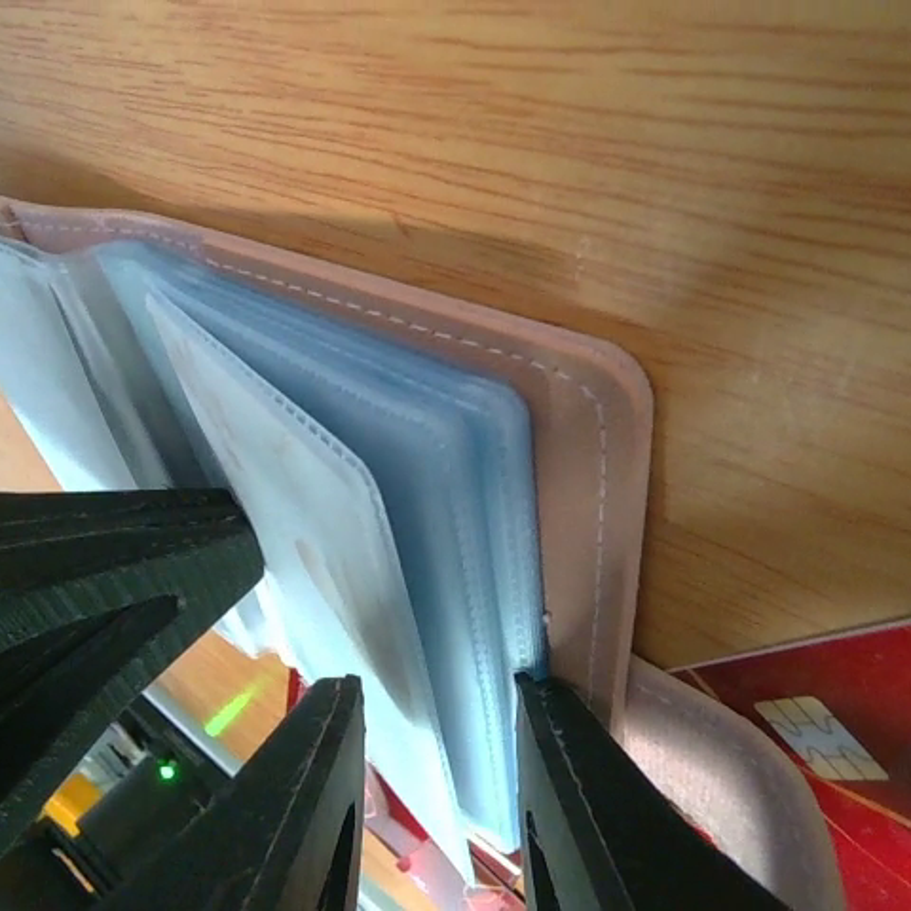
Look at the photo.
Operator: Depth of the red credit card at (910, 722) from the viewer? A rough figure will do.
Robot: approx. 6 centimeters
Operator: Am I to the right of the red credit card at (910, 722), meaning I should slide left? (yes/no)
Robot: no
